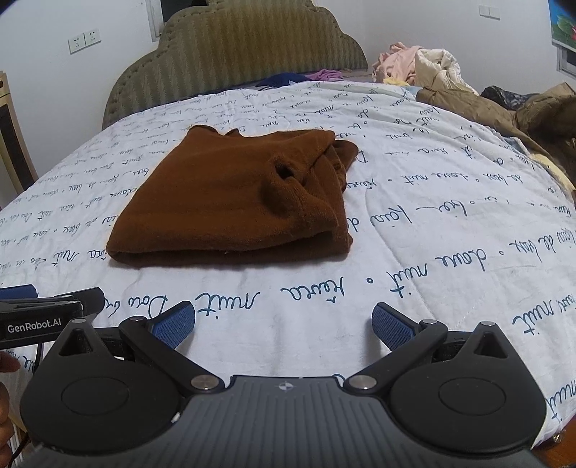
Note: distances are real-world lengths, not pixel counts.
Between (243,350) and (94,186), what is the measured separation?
15.64 inches

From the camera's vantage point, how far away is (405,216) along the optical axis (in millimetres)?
221

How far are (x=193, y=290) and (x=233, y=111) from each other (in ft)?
1.81

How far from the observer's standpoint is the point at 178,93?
3.897 feet

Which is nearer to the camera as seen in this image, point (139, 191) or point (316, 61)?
point (139, 191)

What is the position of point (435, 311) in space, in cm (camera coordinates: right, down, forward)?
(9.6, 4.5, 14.7)

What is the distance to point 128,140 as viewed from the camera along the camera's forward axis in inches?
20.16

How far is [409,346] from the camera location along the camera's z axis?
0.07 metres

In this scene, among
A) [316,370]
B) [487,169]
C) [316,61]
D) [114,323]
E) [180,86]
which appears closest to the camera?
[316,370]

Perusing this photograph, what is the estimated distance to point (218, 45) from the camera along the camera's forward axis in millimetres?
1177

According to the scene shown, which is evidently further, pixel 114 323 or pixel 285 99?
pixel 285 99

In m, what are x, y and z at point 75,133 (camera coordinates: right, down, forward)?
(-1.041, -0.534, 0.954)

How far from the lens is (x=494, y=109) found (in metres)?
0.38

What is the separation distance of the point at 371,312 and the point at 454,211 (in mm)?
143

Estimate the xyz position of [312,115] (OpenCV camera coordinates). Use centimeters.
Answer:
(5.5, -25.0, 49.2)

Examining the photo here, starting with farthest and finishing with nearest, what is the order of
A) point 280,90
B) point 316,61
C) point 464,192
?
point 316,61 → point 280,90 → point 464,192

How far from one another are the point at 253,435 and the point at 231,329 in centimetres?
12.0

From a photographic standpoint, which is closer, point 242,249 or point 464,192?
point 242,249

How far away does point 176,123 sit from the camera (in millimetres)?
568

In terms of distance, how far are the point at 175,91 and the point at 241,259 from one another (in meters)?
1.37

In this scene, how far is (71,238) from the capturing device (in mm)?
253

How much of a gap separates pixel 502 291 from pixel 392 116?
0.38 metres

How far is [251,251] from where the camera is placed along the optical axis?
20.2cm
